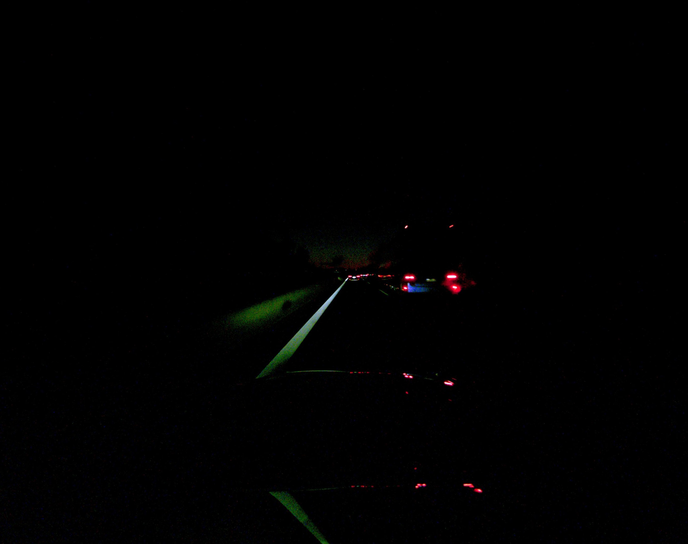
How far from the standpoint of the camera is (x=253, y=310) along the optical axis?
673cm

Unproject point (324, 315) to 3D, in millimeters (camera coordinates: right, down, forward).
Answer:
(-853, 1542, 8983)

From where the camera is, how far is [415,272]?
11.9 m

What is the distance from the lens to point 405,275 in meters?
13.2

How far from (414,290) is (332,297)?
17.3 feet

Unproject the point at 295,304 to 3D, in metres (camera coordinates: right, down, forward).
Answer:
(-2.30, 1.41, 11.02)

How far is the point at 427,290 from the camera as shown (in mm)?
11876

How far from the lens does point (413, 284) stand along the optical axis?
11859 millimetres

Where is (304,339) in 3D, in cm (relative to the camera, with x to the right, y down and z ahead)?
(-100, 153, 577)

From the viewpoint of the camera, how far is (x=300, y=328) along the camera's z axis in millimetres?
6931

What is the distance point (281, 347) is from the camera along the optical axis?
510cm

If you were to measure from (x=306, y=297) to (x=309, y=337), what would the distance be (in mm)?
7824

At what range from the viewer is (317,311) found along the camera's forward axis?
387 inches

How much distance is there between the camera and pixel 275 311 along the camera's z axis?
839 cm
